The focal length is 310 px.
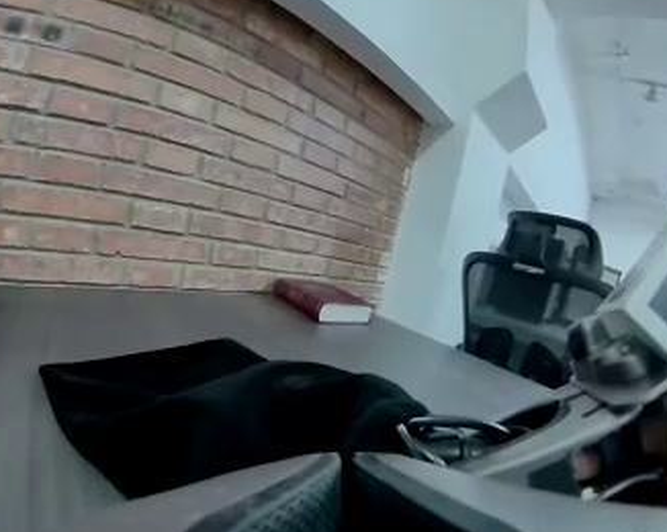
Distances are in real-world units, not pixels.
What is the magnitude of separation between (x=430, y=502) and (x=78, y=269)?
0.654 metres

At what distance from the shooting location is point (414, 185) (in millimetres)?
1081

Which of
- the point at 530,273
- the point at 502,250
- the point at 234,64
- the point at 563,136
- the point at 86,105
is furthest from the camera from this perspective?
the point at 563,136

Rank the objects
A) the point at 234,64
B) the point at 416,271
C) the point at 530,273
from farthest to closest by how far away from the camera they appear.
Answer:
the point at 416,271 > the point at 530,273 > the point at 234,64

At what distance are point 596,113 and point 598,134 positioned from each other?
32.8 cm

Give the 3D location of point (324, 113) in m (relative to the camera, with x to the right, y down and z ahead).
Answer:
(-0.025, -0.408, 0.788)

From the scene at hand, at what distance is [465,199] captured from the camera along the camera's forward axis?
1.014m

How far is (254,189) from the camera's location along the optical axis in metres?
0.706

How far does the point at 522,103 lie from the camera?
944 millimetres

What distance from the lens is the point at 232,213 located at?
680 millimetres

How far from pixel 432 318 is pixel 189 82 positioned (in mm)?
967

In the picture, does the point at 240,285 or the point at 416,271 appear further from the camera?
the point at 416,271

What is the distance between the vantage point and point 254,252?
740 millimetres

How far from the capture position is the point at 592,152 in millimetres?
2804

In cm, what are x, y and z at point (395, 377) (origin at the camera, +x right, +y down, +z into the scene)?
(9.3, 16.4, 43.0)

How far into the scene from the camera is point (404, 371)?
0.463 metres

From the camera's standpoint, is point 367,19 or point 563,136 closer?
point 367,19

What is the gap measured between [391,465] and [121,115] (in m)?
0.668

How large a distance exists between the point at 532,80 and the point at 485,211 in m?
0.507

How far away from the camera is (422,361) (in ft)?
1.743

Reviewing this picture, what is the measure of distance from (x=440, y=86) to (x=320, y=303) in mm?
776

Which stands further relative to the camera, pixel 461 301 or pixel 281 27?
pixel 461 301

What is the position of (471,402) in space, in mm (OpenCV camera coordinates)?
(200, 194, 394)
